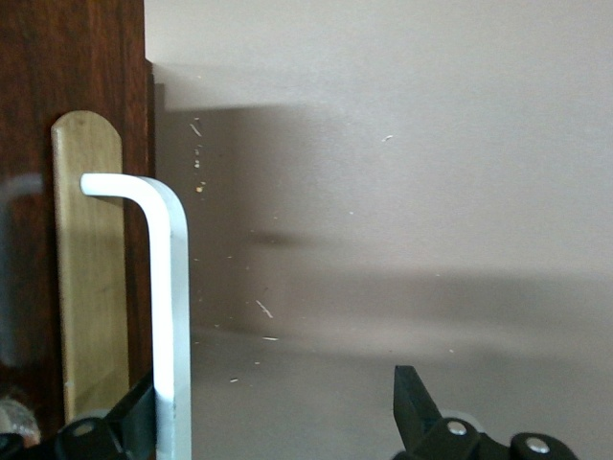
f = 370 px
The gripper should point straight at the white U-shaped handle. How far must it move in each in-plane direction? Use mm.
Left 39 mm / up 75 mm.
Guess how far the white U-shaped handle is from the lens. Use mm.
123 mm.
